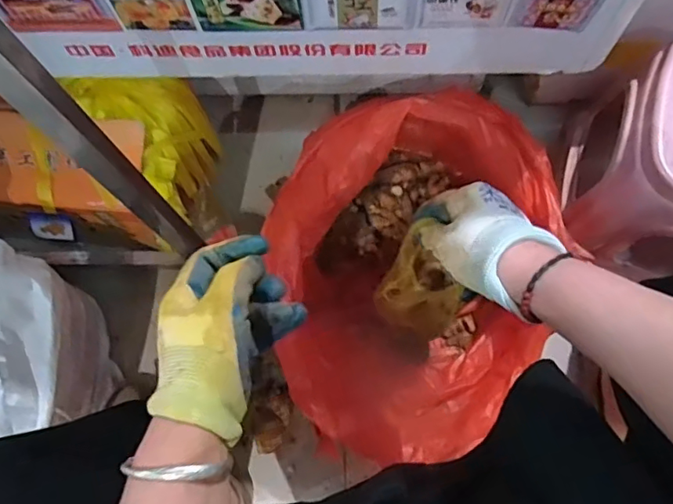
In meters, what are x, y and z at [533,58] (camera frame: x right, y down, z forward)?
(0.206, -0.203, 0.566)

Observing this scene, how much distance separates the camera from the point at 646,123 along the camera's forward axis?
619 millimetres

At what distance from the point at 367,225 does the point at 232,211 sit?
22.9cm

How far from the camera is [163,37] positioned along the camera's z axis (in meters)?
0.562

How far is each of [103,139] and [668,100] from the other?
1.944 feet

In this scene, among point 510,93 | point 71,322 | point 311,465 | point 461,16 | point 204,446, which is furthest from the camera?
point 510,93

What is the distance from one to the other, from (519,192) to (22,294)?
56.2 cm

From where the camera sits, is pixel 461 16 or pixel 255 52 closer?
pixel 461 16

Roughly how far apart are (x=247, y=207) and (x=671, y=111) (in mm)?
587

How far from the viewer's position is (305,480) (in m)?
0.724

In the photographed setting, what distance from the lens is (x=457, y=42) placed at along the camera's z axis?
1.786ft

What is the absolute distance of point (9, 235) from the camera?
75.7 cm

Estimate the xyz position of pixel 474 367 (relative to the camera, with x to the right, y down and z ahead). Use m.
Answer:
(0.181, 0.152, 0.710)

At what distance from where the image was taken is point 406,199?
0.821 metres

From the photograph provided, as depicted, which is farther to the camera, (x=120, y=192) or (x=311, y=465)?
(x=311, y=465)

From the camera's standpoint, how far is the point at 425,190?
81.1cm

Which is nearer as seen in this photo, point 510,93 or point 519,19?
point 519,19

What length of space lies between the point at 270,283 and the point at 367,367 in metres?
0.368

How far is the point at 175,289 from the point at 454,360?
1.543ft

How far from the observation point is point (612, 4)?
499 millimetres

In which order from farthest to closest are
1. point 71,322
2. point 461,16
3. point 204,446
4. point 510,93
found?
point 510,93, point 71,322, point 461,16, point 204,446

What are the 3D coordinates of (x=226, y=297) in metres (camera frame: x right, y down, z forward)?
(-0.070, 0.029, 0.350)

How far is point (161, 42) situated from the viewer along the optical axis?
1.866ft
